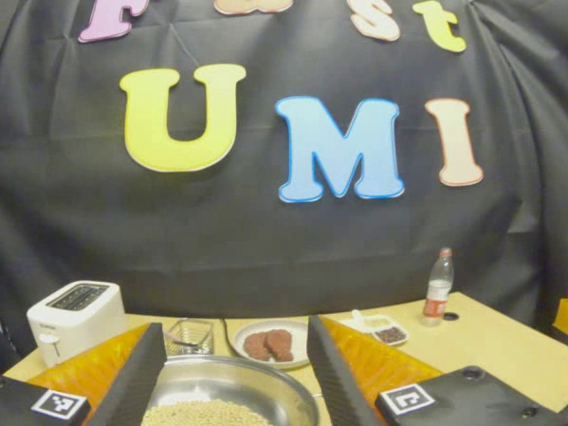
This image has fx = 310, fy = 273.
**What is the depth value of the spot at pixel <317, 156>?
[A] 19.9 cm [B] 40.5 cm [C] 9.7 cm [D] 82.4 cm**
[D]

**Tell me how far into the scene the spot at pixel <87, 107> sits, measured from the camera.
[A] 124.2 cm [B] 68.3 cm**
[B]

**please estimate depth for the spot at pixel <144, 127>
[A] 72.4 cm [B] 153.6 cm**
[A]

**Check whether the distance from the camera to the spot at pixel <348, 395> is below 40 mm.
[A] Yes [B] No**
[B]

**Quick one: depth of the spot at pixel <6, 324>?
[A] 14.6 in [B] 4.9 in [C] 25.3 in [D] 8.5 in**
[C]

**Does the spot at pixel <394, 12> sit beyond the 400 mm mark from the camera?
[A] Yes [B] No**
[A]

